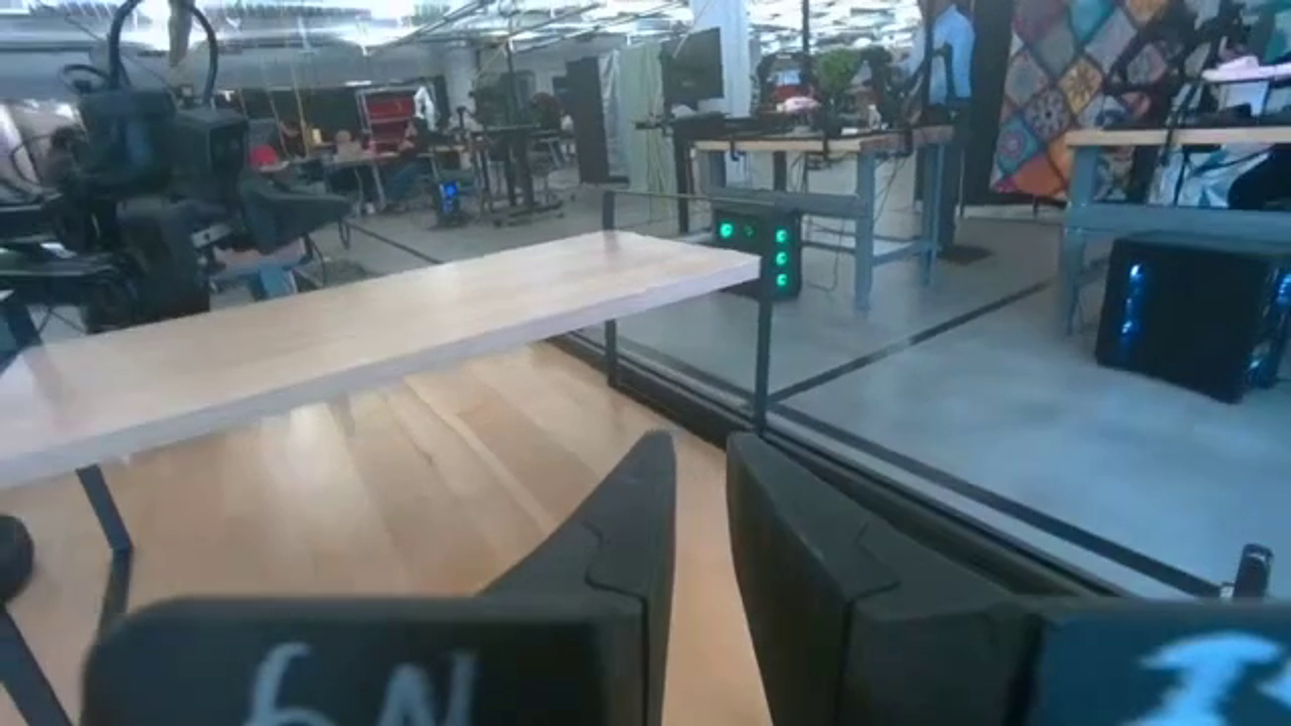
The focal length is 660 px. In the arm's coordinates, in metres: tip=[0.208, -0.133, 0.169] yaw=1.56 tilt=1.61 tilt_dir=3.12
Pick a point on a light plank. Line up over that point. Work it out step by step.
Light plank: pixel (113, 394)
Spot straight below the gripper: below the picture
Gap right in the picture ≈ -0.260 m
Gap up in the picture ≈ 0.180 m
Picture right, in the arm's axes = (cos(yaw), sin(yaw)) = (cos(1.56), sin(1.56)) = (0.011, 1.000)
Picture up, in the arm's axes = (-sin(yaw), cos(yaw)) = (-1.000, 0.011)
Move = gap right × picture right + gap up × picture up = -0.260 × (0.011, 1.000) + 0.180 × (-1.000, 0.011) = (-0.183, -0.258) m
Target = tip + move = (0.208, -0.133) + (-0.183, -0.258) = (0.025, -0.391) m
Distance to move = √((-0.183)² + (-0.258)²) = 0.316 m
Lined up to begin with (within 0.02 m)? 0.316 ≥ 0.02, so no
